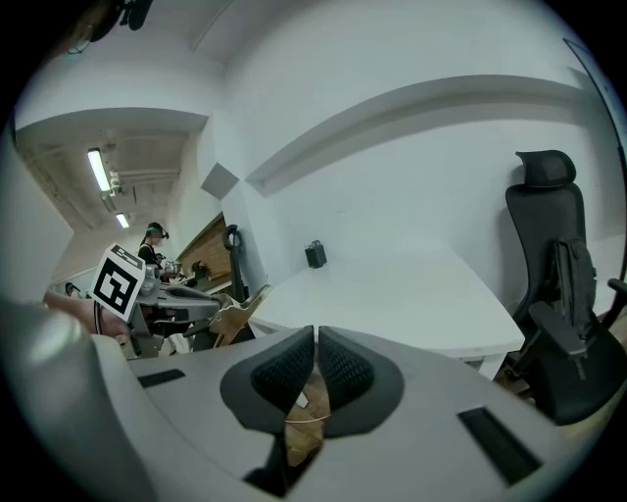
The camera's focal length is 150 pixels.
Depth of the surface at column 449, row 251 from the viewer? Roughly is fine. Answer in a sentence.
From where the picture was taken, the surface at column 449, row 251 is about 554 mm away.
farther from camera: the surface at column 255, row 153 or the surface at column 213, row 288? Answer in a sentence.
From the camera's viewpoint, the farther of the surface at column 255, row 153 and the surface at column 213, row 288 is the surface at column 213, row 288.
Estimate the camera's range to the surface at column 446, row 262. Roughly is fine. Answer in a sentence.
From where the picture was taken, the surface at column 446, row 262 is about 467 mm away.
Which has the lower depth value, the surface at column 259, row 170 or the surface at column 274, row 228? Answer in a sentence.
Looking at the surface at column 259, row 170 and the surface at column 274, row 228, what sits nearer the lens is the surface at column 259, row 170.
